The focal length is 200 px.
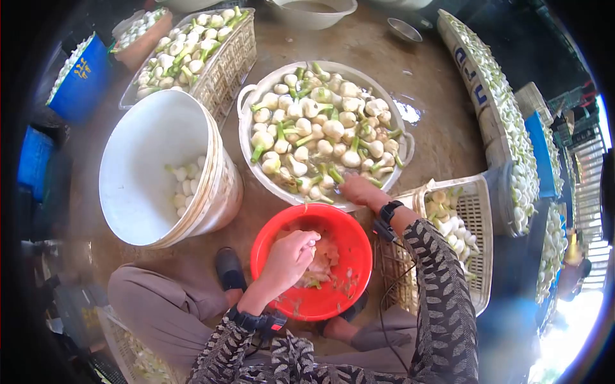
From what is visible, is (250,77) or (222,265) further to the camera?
(250,77)

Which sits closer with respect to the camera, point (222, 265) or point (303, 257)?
point (303, 257)

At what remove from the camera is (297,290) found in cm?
55.3

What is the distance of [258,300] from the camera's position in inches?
10.94

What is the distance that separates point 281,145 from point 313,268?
38.0cm

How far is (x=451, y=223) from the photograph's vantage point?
0.55 m

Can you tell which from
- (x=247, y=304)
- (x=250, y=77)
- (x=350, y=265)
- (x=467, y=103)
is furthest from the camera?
(x=467, y=103)

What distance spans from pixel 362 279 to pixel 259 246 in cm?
26.9

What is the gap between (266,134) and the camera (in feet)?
1.73

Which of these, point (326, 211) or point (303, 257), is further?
point (326, 211)

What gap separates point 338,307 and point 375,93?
694mm

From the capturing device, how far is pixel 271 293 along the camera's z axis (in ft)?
0.93

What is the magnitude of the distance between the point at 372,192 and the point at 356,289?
25.0cm

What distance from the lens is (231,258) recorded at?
1.935ft

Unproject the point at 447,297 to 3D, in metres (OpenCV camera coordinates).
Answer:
(0.185, 0.141, 0.208)

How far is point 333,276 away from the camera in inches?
22.90

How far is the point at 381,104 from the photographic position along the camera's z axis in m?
0.58

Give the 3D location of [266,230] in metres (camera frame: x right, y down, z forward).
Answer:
(-0.114, 0.072, 0.429)

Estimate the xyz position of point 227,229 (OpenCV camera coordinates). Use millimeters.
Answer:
(-307, 104, 615)

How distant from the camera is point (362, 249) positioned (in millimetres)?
481

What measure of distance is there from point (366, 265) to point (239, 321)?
1.068 ft

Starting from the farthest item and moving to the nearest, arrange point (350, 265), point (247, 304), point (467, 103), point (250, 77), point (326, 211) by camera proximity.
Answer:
1. point (467, 103)
2. point (250, 77)
3. point (350, 265)
4. point (326, 211)
5. point (247, 304)

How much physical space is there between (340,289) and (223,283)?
1.262 feet
